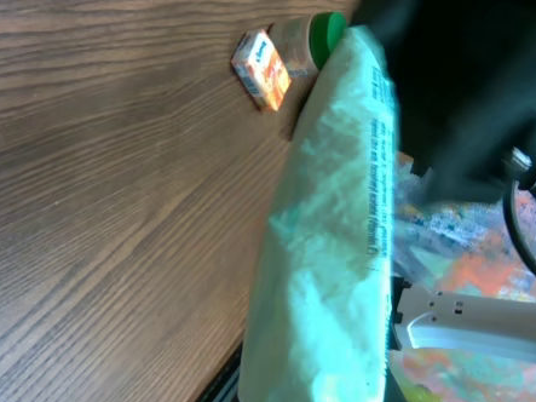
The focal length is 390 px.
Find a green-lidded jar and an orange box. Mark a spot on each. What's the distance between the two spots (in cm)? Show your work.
Green-lidded jar: at (305, 36), depth ≈ 44.4 cm
Orange box: at (257, 62), depth ≈ 41.6 cm
Difference across the image ≈ 6.5 cm
Depth difference = 44.4 − 41.6 = 2.8 cm
Distance = √(difference across the image² + depth difference²) = √(6.5² + 2.8²) = 7.1 cm
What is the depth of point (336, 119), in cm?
9.2
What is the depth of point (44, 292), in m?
0.269
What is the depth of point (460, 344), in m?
0.422
